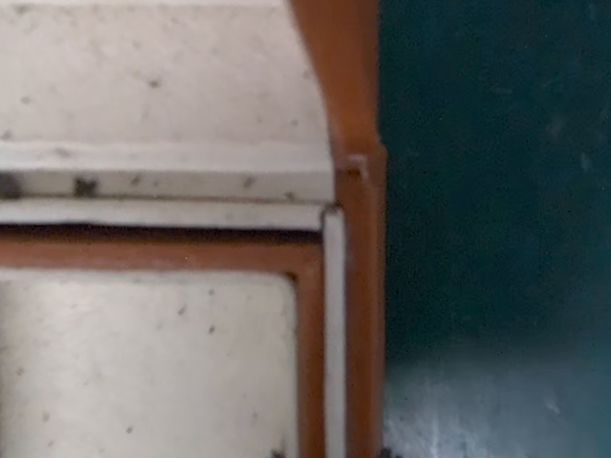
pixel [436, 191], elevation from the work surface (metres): 0.000
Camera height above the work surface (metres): 0.137
